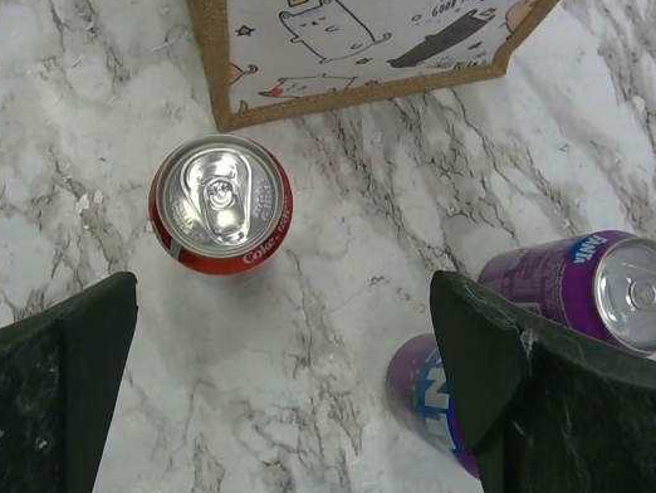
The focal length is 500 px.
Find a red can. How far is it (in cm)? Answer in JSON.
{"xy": [221, 195], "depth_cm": 21.0}
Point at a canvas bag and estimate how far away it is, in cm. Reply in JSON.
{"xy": [313, 23], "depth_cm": 24.4}
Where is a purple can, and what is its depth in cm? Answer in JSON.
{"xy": [612, 286], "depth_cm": 23.0}
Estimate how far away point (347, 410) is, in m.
0.32
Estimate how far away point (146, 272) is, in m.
0.31
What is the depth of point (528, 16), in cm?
30.1
